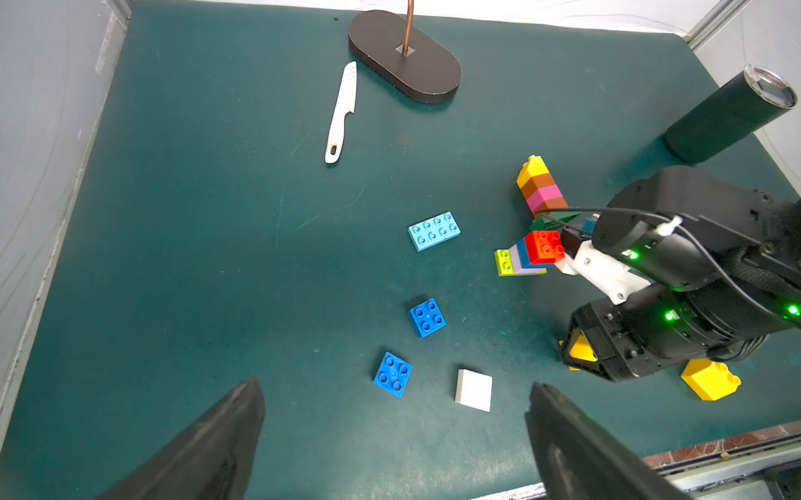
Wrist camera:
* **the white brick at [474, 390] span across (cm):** 3.7
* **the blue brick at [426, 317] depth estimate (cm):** 31.8
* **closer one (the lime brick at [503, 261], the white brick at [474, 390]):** white brick
